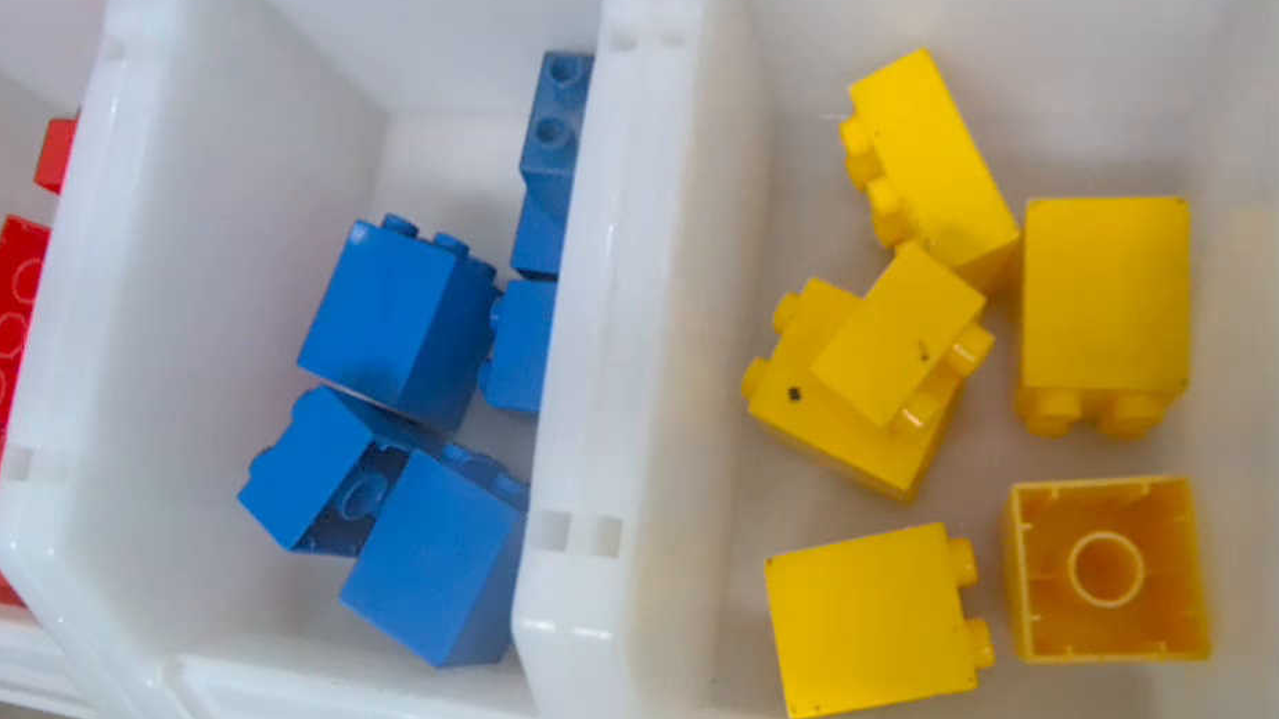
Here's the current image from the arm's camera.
Which way would a fan aimed from the yellow brick at (872, 632) at the small blue lego at (401, 326) push the air, left or right as seen by the camera?
Answer: left
Nudge the yellow brick at (872, 632) a little rightward in the picture: are the small blue lego at (401, 326) and the yellow brick at (872, 632) then further apart or closer together?
Answer: further apart
If the picture were mirrored top-to-bottom, would the small blue lego at (401, 326) then sit nearer the bottom edge than the yellow brick at (872, 632)?
Answer: yes
Sorting the small blue lego at (401, 326) and the yellow brick at (872, 632) by pixel row counted from the top, largest first, which ends up first in the list: the small blue lego at (401, 326) or the yellow brick at (872, 632)?
Answer: the yellow brick
For someone standing in front of the camera and facing it, is the blue brick at (428, 586) to their left or right?
Answer: right
